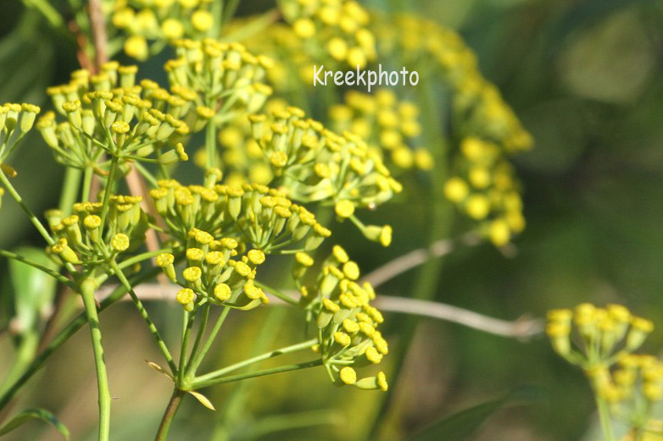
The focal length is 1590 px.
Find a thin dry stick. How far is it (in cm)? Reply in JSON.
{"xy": [404, 307], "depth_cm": 37.3}
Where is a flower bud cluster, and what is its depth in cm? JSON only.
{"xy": [238, 215], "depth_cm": 28.5}
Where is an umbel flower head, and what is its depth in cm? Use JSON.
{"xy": [342, 319], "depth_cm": 28.4}
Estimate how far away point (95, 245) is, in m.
0.280
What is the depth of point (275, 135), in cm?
31.0
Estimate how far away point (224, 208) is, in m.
0.286
